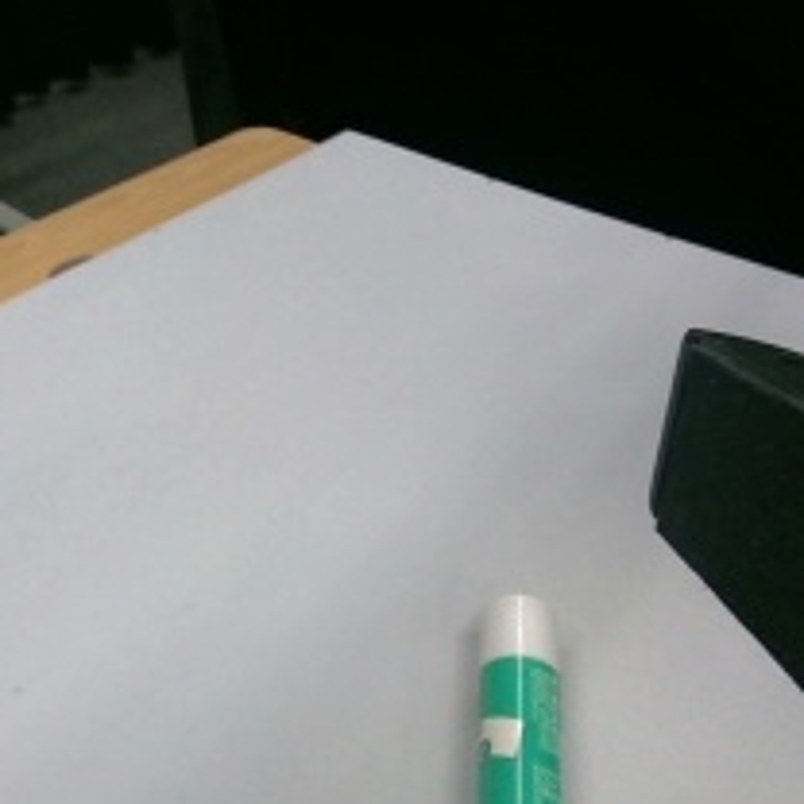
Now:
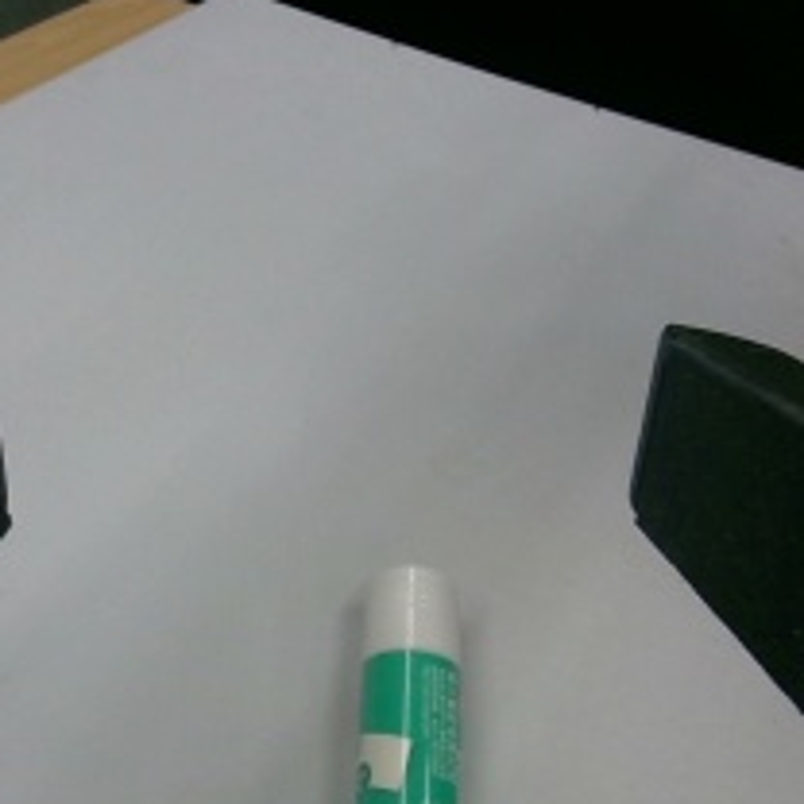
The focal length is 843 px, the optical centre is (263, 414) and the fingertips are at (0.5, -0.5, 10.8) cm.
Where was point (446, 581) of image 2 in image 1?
[548, 611]
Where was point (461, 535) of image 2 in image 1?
[558, 580]
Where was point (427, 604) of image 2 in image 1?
[533, 625]
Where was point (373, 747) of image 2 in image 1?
[491, 728]
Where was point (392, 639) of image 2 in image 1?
[505, 649]
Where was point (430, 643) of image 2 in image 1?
[537, 653]
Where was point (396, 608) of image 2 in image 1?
[507, 626]
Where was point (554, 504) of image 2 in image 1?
[638, 560]
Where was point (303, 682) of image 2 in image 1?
[430, 685]
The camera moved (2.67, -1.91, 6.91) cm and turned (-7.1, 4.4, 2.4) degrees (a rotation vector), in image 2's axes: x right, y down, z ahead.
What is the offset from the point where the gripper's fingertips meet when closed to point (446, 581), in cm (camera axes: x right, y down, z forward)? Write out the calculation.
Match in image 1: (548, 611)
Lens distortion: small
Without the rotation = (548, 611) rotated by (7.1, -4.4, -2.4) degrees = (478, 490)
Parallax in y = 490 - 581 = -91 px
Pixels from centre = 490 - 414 = 76 px
Depth = (focal length · move down - pixels from centre · move ahead) / parallax = (843 · (-1.91) - 76 · 6.91) / (-91) = (-1610.13 - 525.16) / (-91) = -2135.29 / (-91) = 23.5 cm
Right of the camera = (x - centre x) · depth / focal length = (446 - 263) · 23.5 / 843 = 5.1 cm
Down from the camera = (y - centre y) · depth / focal length = (581 - 414) · 23.5 / 843 = 4.7 cm
Offset = (right, down, depth) - fingertips = (5.1, 4.7, 23.5) - (0.5, -0.5, 10.8) = (4.6, 5.2, 12.7) cm
Would the fingertips close on that exact spot? no
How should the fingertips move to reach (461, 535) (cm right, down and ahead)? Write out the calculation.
Match in image 1: (558, 580)
Lens distortion: small
Without the rotation = (558, 580) rotated by (7.1, -4.4, -2.4) degrees = (487, 460)
Parallax in y = 460 - 535 = -75 px
Pixels from centre = 460 - 414 = 46 px
Depth = (focal length · move down - pixels from centre · move ahead) / parallax = (843 · (-1.91) - 46 · 6.91) / (-75) = (-1610.13 - 317.86) / (-75) = -1927.99 / (-75) = 25.7 cm
Right of the camera = (x - centre x) · depth / focal length = (461 - 263) · 25.7 / 843 = 6.0 cm
Down from the camera = (y - centre y) · depth / focal length = (535 - 414) · 25.7 / 843 = 3.7 cm
Offset = (right, down, depth) - fingertips = (6.0, 3.7, 25.7) - (0.5, -0.5, 10.8) = (5.5, 4.2, 14.9) cm
Would the fingertips close on that exact spot? no
